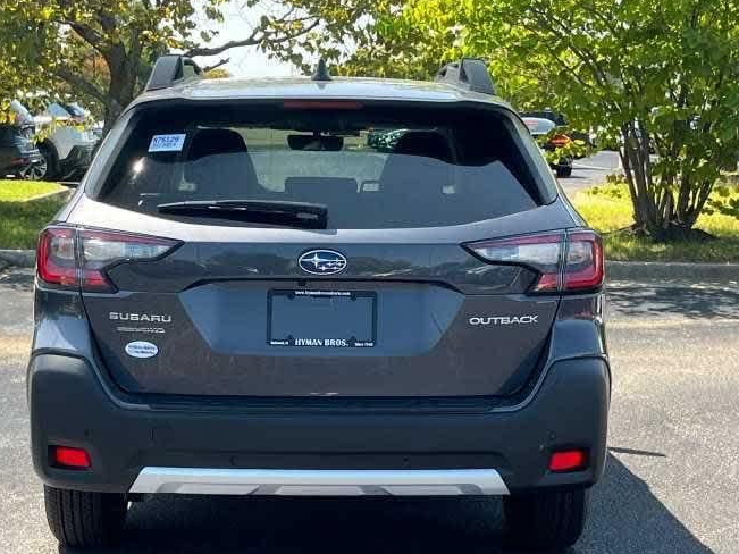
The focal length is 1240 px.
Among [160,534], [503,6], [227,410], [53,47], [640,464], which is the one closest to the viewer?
[227,410]

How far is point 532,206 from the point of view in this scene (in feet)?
12.7

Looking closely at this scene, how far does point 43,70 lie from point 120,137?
11.9 m

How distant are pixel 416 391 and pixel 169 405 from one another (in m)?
0.73

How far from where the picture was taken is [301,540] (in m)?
4.58

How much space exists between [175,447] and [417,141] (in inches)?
49.6

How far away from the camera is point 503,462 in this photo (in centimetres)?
369

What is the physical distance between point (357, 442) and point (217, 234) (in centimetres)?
74

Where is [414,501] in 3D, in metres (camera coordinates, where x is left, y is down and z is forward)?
(-0.19, 0.92, 5.09)

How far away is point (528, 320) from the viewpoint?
3.72m

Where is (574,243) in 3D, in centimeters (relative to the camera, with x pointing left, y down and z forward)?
(-63, -10, 381)

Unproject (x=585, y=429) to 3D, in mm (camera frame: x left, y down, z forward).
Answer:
(-653, 462, 3762)

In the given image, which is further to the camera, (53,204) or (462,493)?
(53,204)

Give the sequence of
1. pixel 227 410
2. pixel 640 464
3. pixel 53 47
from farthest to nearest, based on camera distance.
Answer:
pixel 53 47 > pixel 640 464 > pixel 227 410

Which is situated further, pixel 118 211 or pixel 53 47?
pixel 53 47

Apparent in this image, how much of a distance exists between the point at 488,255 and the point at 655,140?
10.0m

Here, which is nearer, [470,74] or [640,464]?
[470,74]

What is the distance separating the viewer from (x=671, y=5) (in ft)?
37.8

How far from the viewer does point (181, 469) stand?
3.65 m

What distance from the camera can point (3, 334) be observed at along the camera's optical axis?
27.6ft

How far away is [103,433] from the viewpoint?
365cm

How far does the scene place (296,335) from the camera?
11.9ft

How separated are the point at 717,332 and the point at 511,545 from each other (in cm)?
492
